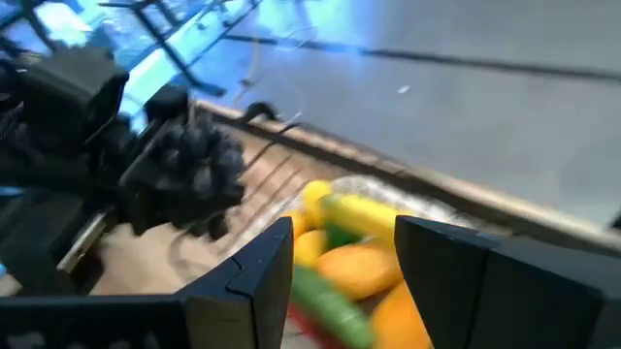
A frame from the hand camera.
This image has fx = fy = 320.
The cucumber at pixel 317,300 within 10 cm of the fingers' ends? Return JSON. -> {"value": false}
